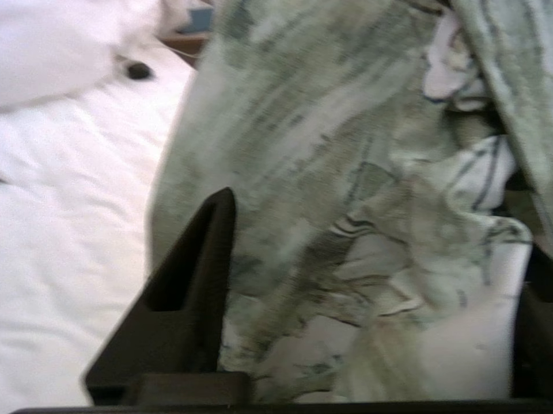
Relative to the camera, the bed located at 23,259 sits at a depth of 515mm.
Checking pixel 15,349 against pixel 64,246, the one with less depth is pixel 15,349.
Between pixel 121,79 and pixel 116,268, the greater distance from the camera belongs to pixel 121,79.
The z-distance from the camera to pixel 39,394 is 392mm.
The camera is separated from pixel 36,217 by 577mm.
